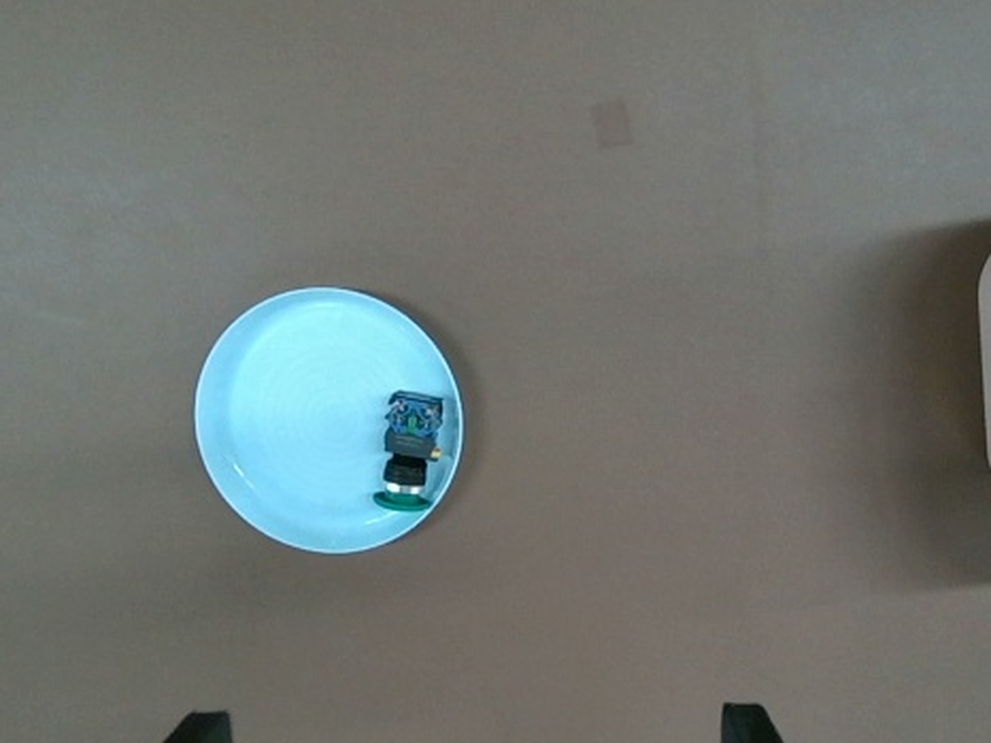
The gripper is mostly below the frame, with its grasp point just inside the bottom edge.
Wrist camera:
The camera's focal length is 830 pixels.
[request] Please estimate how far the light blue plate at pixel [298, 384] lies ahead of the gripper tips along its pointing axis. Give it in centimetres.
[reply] 41.5 centimetres
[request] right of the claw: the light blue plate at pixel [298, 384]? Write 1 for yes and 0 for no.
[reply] 0
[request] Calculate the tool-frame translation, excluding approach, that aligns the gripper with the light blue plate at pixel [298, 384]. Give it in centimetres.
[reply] left 15.4 centimetres / up 4.4 centimetres
